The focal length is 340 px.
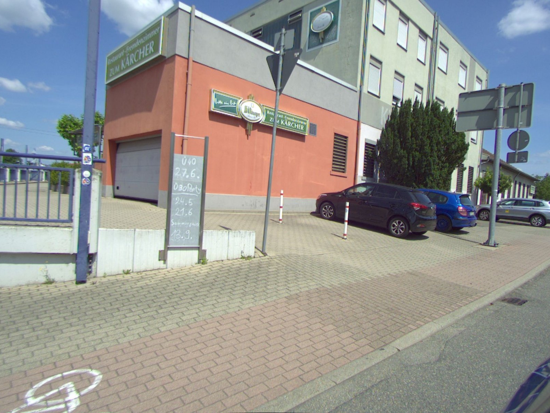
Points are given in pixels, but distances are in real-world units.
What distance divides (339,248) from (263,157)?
4821 mm

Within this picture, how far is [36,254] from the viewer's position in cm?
470

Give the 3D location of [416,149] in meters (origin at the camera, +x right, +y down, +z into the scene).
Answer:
(6.05, -2.35, 14.71)

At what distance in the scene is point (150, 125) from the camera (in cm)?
998

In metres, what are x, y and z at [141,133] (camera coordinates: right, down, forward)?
(-4.17, -2.19, 10.54)

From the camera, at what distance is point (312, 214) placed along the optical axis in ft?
40.7

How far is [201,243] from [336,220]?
7.06 m

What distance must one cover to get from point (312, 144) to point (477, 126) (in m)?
5.45

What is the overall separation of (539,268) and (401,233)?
327 cm

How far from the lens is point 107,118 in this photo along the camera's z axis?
12647 mm

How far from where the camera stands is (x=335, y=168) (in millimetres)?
14211

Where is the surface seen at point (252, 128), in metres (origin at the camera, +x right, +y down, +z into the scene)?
(-0.72, -2.38, 10.83)

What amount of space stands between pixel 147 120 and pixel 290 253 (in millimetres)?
6436

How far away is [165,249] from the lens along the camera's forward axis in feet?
17.3

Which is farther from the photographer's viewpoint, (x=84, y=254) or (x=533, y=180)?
(x=533, y=180)

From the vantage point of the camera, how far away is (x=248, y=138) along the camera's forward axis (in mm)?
10825

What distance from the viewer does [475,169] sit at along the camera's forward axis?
27116 mm

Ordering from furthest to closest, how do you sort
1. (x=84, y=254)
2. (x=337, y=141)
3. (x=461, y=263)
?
(x=337, y=141) > (x=461, y=263) > (x=84, y=254)

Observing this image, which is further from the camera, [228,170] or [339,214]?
[339,214]

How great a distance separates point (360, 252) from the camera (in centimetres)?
744

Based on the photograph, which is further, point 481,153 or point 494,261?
point 481,153

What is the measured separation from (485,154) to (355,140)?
18734 mm

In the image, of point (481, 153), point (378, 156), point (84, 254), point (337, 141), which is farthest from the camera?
point (481, 153)
